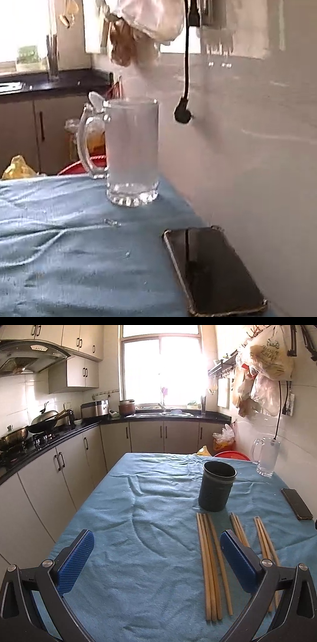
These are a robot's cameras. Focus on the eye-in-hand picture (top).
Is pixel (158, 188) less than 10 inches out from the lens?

No

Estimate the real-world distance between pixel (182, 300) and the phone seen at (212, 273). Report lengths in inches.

~1.9 inches

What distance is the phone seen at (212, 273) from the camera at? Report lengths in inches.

~14.2 inches

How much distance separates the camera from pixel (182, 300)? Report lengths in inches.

~12.9 inches

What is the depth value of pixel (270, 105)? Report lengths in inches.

~20.4 inches

